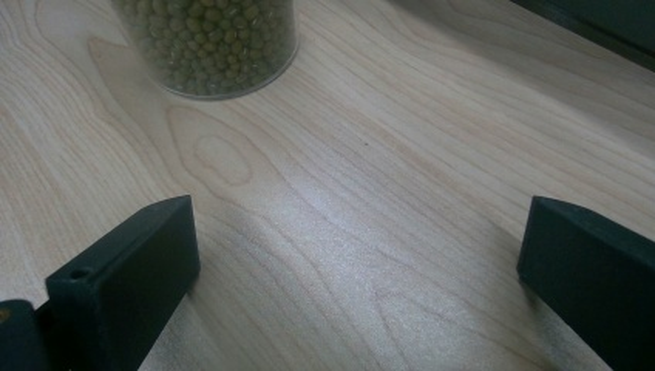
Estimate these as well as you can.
what depth is pixel (319, 36) at
In cm, please. Answer: Approx. 13.3 cm.
Which is farther out, pixel (179, 297) or pixel (135, 56)? Answer: Pixel (135, 56).
From where this photo was taken, how far away is pixel (266, 232) (cm)? Answer: Approx. 9.6 cm.
How far back from the lens is pixel (453, 263) (cm)? Answer: Approx. 9.1 cm.
Calculate the distance from pixel (437, 25) to pixel (142, 280). In cm, please. Answer: Approx. 13.4 cm.
